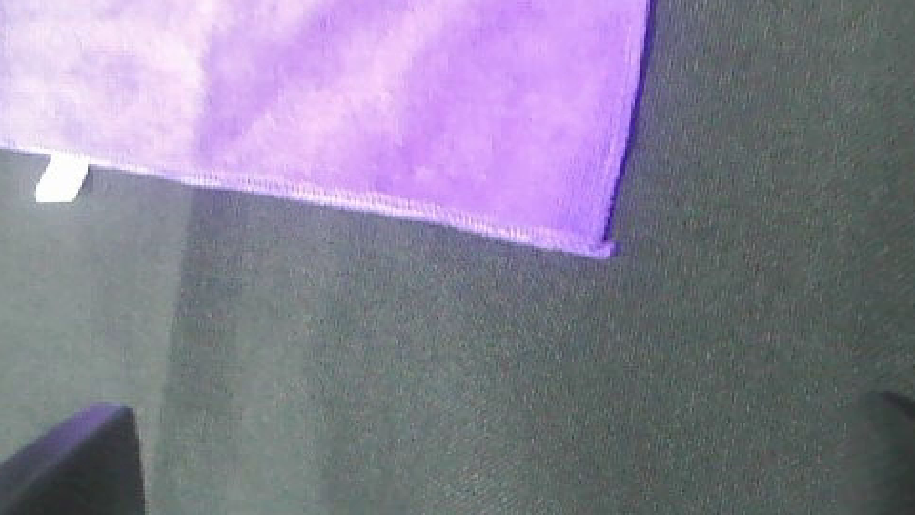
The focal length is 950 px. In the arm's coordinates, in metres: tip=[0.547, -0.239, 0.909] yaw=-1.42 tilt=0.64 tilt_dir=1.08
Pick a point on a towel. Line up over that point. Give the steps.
Towel: pixel (353, 2)
Where the gripper would land: (777, 342)
Error right in the picture ≈ -0.141 m
Error up in the picture ≈ 0.107 m
Picture right, in the arm's axes = (cos(yaw), sin(yaw)) = (cos(-1.42), sin(-1.42)) = (0.150, -0.989)
Picture up, in the arm's axes = (-sin(yaw), cos(yaw)) = (0.989, 0.150)
Move = error right × picture right + error up × picture up = -0.141 × (0.150, -0.989) + 0.107 × (0.989, 0.150) = (0.085, 0.155) m
New position = tip + move = (0.547, -0.239) + (0.085, 0.155) = (0.632, -0.084) m
Distance to move = √(0.085² + 0.155²) = 0.177 m
Already lined up (within 0.02 m)? 0.177 ≥ 0.02, so no
